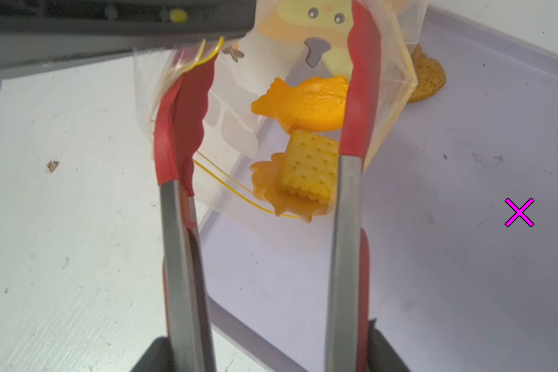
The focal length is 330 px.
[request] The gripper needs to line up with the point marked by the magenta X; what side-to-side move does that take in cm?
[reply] My estimate is 18.8 cm to the right.
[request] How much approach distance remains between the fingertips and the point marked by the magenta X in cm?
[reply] 12.9 cm.
